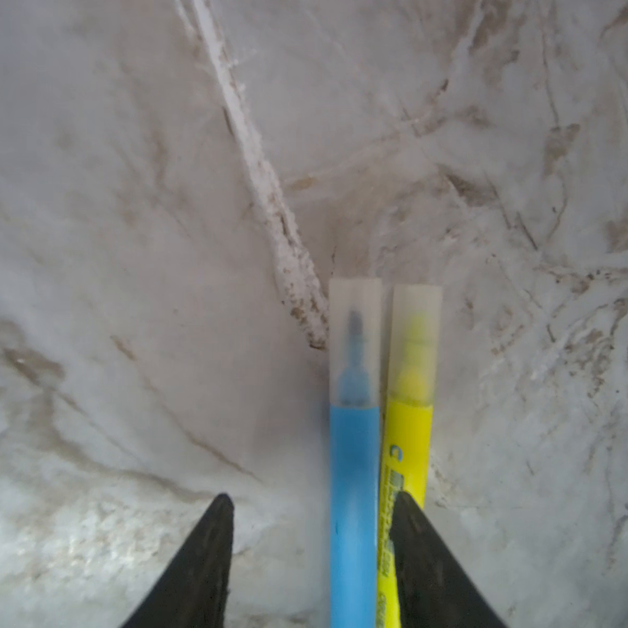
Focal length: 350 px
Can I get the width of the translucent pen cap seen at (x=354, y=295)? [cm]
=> 1.8 cm
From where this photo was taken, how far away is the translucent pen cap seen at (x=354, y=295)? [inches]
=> 4.5 in
